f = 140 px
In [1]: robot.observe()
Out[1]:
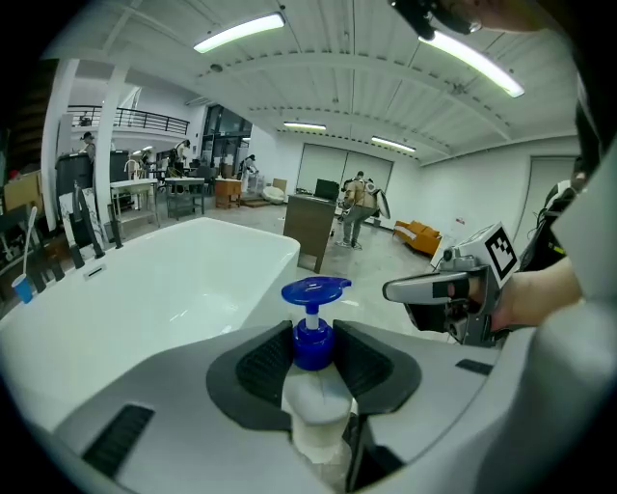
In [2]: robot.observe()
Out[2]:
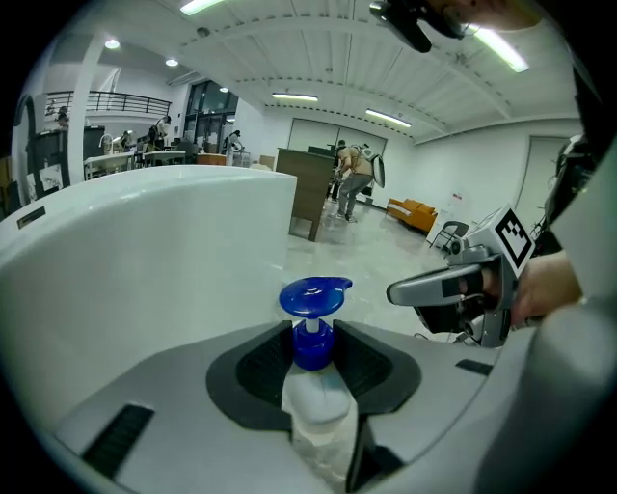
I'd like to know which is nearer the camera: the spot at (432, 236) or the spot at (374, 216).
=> the spot at (432, 236)
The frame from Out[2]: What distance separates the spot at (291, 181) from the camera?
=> roughly 0.45 meters
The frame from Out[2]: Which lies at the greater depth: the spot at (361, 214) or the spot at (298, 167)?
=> the spot at (361, 214)
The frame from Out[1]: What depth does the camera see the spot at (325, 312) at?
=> roughly 1.11 meters
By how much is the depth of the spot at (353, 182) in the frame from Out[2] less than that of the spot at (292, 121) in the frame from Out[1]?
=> 1.37 meters
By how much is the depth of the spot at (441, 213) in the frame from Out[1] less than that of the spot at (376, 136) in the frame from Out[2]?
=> 1.05 meters
